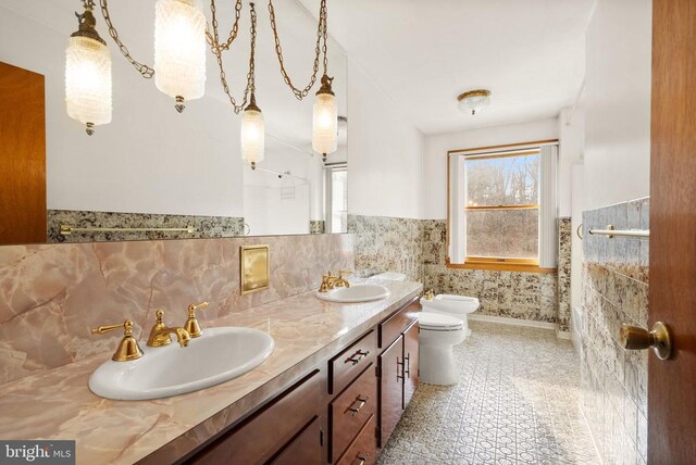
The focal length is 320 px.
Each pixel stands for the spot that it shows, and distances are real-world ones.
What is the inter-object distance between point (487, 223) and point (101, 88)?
4.11 m

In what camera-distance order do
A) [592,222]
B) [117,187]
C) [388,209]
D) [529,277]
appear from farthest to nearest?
[529,277] → [388,209] → [592,222] → [117,187]

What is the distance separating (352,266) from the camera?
8.04ft

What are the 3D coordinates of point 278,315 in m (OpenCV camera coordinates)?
(-0.30, 0.36, 1.38)

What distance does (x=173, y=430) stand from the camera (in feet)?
1.91

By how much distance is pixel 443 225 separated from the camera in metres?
4.30

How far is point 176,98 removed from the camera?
1.04 m

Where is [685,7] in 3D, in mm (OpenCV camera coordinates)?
(586, -391, 549)

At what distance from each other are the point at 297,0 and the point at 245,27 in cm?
54

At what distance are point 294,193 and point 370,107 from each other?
1448mm

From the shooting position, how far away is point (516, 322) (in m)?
3.95

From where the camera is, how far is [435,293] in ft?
14.1

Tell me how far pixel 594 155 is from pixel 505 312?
8.84 feet

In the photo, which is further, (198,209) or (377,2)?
(377,2)

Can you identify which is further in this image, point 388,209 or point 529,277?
point 529,277

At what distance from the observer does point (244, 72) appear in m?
1.52

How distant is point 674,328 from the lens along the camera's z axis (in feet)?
1.89

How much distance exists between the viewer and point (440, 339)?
2451mm

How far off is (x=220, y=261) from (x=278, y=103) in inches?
37.6

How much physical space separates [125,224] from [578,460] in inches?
95.1

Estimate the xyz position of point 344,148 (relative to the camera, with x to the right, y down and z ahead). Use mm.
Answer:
(-28, -629, 2361)

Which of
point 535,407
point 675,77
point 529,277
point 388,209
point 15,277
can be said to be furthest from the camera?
point 529,277

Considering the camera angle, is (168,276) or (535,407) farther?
(535,407)
